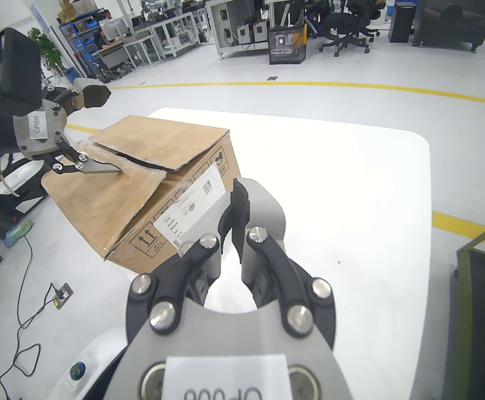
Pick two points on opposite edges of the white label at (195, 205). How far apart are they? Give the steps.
True span ≈ 12.6 cm
Opposite edges: (164, 237), (221, 179)
Span in the image = √((221 − 164)² + (237 − 179)²) = 81 px
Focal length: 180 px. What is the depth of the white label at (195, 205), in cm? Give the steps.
Depth = focal length × true span / span in the image = 180 × 12.6 / 81 = 28.0 cm
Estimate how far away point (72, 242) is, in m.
1.283
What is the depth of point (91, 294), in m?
1.006
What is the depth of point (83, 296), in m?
1.009
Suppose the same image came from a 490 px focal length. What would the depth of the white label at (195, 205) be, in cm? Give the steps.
Depth = focal length × true span / span in the image = 490 × 12.6 / 81 = 76.2 cm
